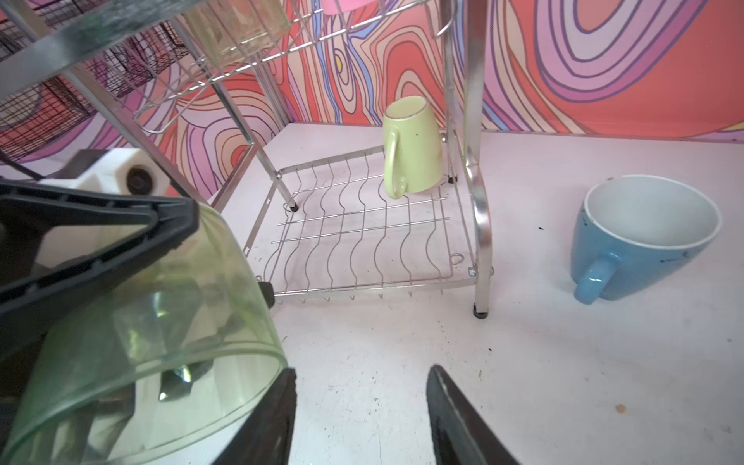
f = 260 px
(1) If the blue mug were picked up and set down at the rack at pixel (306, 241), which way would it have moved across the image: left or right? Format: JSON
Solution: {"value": "left"}
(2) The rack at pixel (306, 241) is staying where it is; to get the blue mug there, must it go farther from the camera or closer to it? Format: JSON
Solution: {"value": "farther"}
